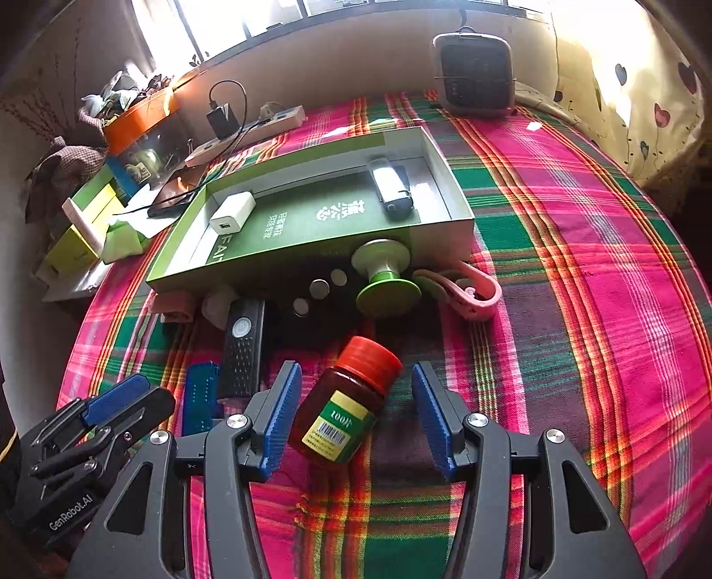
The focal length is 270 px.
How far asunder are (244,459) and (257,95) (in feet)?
2.249

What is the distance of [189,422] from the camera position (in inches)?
4.96

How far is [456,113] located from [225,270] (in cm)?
37.6

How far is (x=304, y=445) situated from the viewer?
0.332 ft

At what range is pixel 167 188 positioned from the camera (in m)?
0.340

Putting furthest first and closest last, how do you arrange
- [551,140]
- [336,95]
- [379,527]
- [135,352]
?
[336,95]
[551,140]
[135,352]
[379,527]

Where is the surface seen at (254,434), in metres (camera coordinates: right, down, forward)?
(-0.030, 0.041, 0.072)

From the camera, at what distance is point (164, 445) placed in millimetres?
59

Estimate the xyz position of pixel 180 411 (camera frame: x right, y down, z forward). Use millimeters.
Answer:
(-116, 75, 144)

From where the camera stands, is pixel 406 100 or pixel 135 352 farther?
pixel 406 100

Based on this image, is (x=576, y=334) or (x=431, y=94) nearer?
(x=576, y=334)

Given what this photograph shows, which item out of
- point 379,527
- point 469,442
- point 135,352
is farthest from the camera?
point 135,352

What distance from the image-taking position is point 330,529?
0.307ft

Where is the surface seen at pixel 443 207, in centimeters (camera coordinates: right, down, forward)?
(6.9, -7.0, 19.4)

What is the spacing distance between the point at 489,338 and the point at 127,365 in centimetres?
28.6

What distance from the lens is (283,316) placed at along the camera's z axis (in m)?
0.167

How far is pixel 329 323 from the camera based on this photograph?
0.151 metres

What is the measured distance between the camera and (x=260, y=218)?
0.791 feet

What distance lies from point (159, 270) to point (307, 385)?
164mm

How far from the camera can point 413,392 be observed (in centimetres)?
11.9

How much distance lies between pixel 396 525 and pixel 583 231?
0.231 meters

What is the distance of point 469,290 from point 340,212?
128 millimetres

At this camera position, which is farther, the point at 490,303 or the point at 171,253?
the point at 171,253
